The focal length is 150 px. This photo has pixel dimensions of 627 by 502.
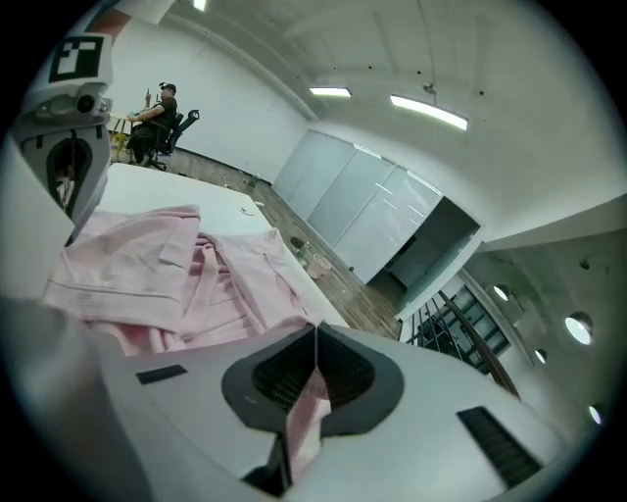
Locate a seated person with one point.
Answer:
(157,113)

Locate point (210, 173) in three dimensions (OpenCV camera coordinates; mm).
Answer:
(-2372, -1788, 2518)

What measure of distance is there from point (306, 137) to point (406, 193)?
12.143 ft

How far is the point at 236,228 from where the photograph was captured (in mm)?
434

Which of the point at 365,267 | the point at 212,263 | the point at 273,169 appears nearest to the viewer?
the point at 212,263

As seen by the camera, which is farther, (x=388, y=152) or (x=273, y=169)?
(x=273, y=169)

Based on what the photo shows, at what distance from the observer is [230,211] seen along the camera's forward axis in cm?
48.7

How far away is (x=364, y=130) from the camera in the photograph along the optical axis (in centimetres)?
297.2

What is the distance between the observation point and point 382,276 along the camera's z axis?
4375mm

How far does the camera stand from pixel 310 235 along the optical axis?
3.27 m

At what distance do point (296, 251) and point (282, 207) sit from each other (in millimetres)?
1963

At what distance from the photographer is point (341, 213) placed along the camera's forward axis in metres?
3.37

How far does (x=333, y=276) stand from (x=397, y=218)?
5.731 ft

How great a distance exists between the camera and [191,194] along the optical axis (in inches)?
16.04

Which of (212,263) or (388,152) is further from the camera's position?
(388,152)

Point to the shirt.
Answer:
[177,276]

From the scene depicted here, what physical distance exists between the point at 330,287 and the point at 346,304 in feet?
1.08

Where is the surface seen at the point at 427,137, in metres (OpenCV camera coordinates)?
(2.311, -2.491, 2.178)

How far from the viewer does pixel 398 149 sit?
2587 millimetres
